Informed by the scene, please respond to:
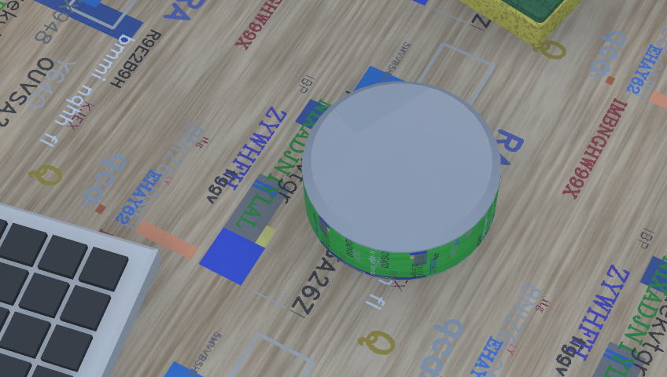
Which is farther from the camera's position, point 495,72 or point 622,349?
point 495,72

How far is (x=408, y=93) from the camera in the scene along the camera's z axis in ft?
1.95

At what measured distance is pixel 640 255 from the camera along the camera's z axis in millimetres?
591

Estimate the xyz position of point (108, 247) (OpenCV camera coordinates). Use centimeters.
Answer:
(-9.6, 2.5, 58.4)

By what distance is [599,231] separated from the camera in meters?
0.60

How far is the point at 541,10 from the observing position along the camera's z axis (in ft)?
2.05

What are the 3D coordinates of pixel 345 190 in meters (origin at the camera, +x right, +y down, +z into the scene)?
(0.005, 0.001, 0.571)

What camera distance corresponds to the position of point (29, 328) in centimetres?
56.3

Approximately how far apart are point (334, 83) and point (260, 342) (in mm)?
135

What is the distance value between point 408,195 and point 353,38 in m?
0.12

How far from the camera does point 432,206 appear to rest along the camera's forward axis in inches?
22.27

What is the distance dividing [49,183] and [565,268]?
0.23 meters

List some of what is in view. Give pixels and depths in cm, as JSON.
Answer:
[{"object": "can", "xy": [400, 180], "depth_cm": 57.2}]

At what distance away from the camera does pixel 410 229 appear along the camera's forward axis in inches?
22.07

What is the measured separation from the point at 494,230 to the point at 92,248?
0.17 metres

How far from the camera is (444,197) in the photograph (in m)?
0.57

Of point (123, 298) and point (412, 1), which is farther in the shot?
point (412, 1)

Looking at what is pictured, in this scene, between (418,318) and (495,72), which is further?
(495,72)
